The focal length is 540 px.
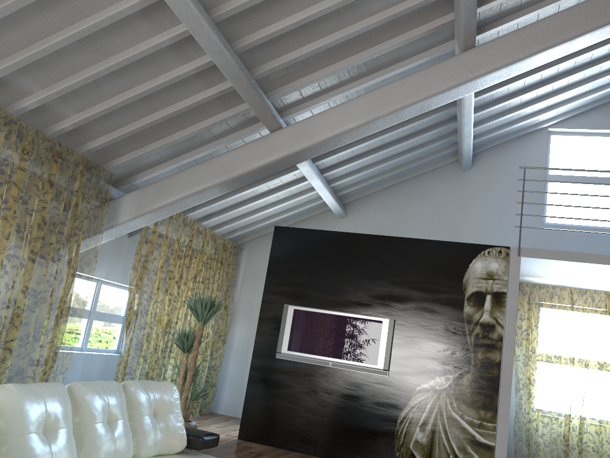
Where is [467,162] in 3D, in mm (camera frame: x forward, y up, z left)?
(7809, 960, -2348)

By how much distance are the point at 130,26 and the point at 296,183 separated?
11.9ft

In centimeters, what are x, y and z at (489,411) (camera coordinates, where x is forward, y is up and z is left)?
(570, -193, -194)

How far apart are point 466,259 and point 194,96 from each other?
346 centimetres

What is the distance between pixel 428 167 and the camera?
820 cm

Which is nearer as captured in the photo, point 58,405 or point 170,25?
point 58,405

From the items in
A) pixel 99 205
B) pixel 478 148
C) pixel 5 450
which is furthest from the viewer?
pixel 99 205

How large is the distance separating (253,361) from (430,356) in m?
2.10

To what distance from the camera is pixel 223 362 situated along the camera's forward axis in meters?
8.41

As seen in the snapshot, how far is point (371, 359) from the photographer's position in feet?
20.1

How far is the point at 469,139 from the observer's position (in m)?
7.06

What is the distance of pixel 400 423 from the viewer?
5916 mm

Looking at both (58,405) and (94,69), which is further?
(94,69)

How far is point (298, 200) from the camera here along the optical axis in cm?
798

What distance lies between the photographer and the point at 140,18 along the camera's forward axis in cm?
396

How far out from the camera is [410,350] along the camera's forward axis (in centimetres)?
608

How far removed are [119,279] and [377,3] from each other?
482 cm

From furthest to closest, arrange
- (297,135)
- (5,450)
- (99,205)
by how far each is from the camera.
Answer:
(99,205) → (297,135) → (5,450)

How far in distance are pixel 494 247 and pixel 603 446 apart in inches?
293

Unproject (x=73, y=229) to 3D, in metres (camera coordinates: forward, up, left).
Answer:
(13.91, 0.00, 5.95)

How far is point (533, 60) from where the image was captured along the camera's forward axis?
5.02m

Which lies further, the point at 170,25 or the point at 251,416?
the point at 251,416

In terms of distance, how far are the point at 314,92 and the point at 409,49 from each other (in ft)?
3.32
